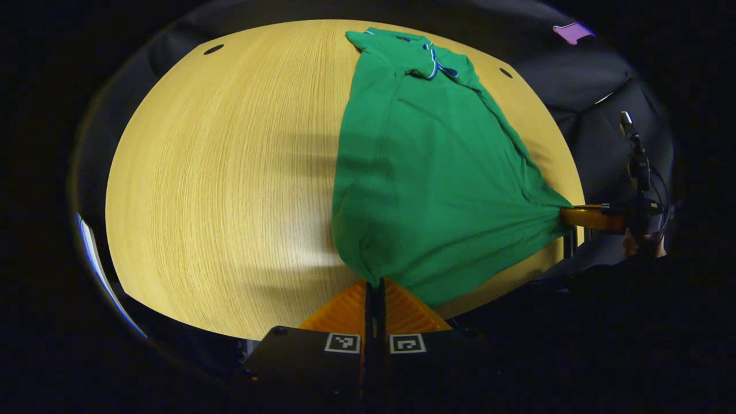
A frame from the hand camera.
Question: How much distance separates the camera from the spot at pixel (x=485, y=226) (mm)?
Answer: 198

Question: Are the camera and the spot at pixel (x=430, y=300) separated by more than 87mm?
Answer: Yes.

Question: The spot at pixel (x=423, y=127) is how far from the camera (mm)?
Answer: 209

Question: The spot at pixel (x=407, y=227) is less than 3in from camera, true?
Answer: No.

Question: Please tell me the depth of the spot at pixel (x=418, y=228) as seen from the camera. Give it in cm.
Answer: 17.4

